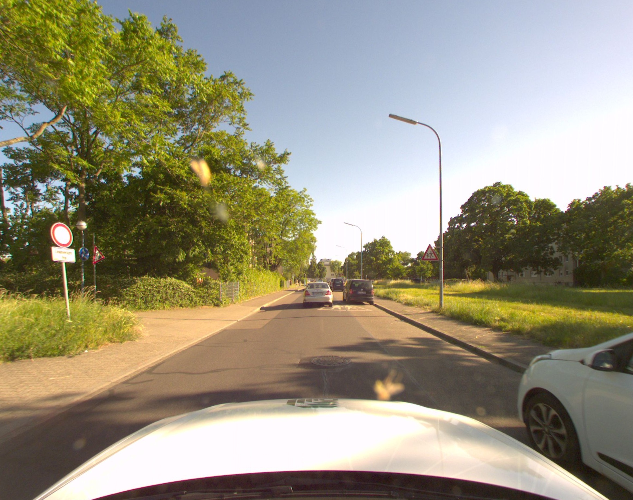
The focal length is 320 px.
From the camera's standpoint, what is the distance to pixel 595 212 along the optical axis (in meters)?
45.1

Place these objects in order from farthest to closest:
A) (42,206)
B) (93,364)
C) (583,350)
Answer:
(42,206), (93,364), (583,350)

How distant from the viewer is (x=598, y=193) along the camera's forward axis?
44963 millimetres

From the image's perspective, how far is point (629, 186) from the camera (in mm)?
40766

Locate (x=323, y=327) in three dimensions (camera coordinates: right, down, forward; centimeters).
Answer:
(23, 250, 1008)

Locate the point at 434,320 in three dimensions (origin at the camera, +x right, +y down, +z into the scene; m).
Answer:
(4.42, 2.65, 11.79)

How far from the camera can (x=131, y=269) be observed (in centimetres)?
1620

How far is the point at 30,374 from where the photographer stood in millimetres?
5084

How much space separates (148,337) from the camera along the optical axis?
8.62m

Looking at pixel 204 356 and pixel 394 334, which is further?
pixel 394 334

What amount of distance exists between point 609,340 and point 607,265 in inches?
2202

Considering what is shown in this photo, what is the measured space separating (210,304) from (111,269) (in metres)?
5.07

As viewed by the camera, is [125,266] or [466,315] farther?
[125,266]

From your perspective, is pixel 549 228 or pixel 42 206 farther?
pixel 549 228

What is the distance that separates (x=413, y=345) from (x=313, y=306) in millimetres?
11080

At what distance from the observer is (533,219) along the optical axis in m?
48.1

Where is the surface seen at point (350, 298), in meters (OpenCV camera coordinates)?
(2.15, 3.10, 19.83)

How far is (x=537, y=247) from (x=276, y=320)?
45106mm

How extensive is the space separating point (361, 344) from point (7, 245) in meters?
19.1

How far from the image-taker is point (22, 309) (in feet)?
25.7

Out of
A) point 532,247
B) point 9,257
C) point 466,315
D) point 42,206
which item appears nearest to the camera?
point 466,315

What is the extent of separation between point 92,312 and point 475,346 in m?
9.29

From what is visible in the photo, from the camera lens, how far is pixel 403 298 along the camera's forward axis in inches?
844
